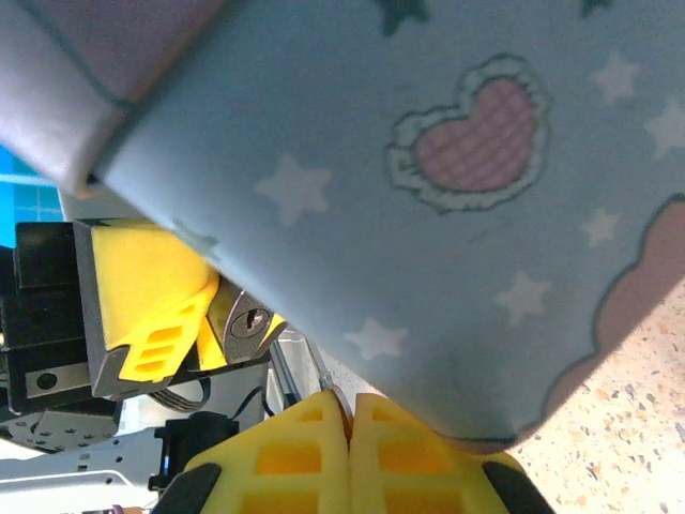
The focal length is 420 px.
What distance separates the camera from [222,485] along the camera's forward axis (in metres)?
0.058

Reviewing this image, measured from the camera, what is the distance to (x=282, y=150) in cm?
4.5

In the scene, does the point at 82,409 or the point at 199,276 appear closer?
the point at 199,276

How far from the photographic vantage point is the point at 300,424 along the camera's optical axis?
0.075m

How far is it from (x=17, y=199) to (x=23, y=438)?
1.621 ft

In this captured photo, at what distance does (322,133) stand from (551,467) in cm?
15.0

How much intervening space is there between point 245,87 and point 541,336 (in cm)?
4.5

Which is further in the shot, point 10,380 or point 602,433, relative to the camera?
point 10,380

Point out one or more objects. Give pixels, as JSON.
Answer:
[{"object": "padlock", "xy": [243, 321]}, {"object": "thin silvery key", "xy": [326, 379]}, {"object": "tin", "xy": [450, 161]}]

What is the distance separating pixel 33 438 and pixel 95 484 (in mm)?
158

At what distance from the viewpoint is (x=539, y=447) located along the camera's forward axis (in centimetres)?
14.9

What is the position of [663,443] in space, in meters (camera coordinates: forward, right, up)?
(0.110, 0.085, -0.048)

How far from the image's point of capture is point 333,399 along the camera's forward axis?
8.6cm

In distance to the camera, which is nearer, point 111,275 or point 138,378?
point 111,275

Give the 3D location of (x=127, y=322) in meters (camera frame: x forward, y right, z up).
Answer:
(0.111, -0.058, -0.016)

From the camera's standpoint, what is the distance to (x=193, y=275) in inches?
4.31

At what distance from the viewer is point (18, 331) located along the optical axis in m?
0.147

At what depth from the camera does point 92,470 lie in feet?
1.248
